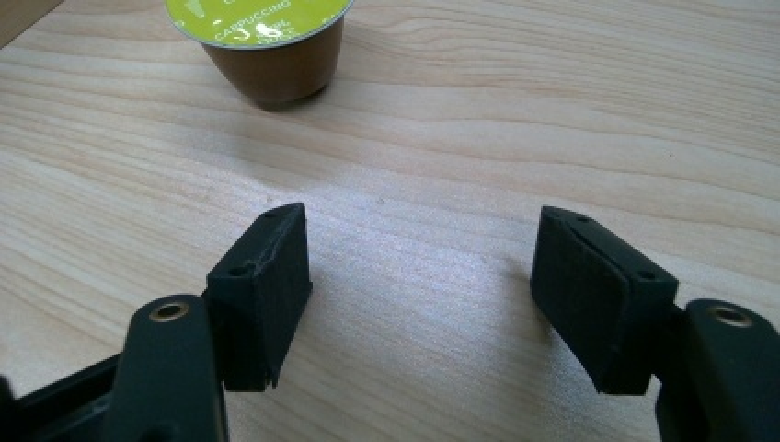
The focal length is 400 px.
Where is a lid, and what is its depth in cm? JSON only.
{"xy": [229, 23], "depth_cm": 10.5}
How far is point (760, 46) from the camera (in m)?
0.155
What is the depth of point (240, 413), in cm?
9.3
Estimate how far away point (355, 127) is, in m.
0.134
